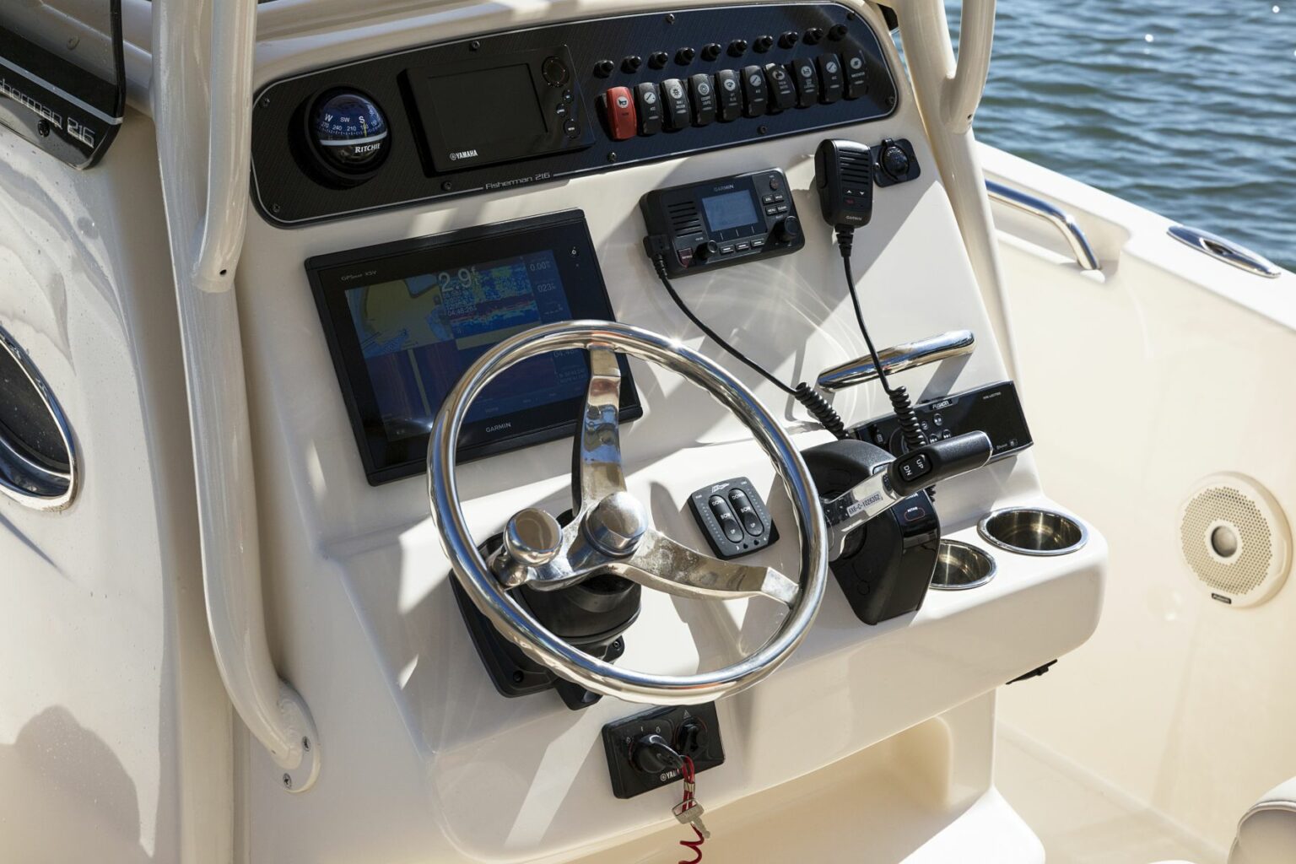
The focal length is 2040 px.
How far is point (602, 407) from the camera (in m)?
1.777
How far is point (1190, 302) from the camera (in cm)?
261.7
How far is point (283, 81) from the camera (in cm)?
192.0
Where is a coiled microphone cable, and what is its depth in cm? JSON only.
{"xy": [882, 373], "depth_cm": 210.3}
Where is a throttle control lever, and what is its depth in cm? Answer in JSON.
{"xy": [902, 482], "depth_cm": 184.3}
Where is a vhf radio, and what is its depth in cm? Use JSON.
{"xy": [720, 222], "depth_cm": 210.9}
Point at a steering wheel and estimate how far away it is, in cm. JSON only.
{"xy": [623, 520], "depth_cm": 169.2}
